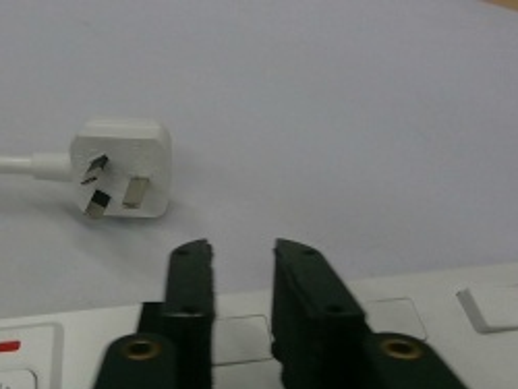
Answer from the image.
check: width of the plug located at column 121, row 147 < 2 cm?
no

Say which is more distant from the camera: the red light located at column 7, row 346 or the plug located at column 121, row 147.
the plug

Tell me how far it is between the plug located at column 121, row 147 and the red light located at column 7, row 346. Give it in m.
about 0.079 m

